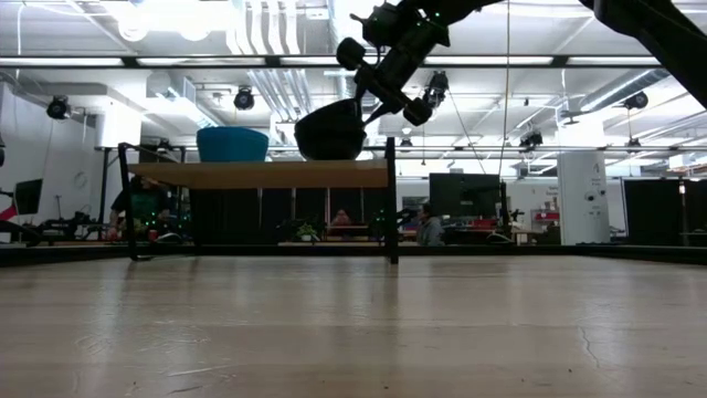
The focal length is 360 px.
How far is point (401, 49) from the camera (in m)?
0.588
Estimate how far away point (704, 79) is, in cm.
40.3
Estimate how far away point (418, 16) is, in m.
0.624
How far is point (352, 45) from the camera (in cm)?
57.6
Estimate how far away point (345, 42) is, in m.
0.575
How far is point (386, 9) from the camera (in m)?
0.651
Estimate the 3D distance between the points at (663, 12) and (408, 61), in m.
0.323
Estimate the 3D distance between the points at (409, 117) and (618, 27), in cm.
31.4
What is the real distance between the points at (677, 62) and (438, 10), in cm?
32.6
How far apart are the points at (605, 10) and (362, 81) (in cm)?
34.1
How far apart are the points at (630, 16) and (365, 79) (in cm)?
35.2
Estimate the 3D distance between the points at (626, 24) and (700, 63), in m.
0.099
